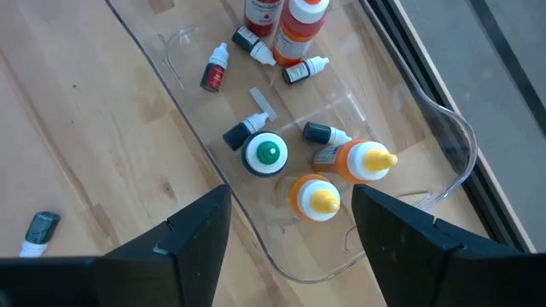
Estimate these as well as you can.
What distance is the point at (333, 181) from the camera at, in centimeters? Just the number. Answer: 29.0
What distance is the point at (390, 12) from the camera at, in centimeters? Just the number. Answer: 29.6
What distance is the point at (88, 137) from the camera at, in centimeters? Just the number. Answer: 26.3
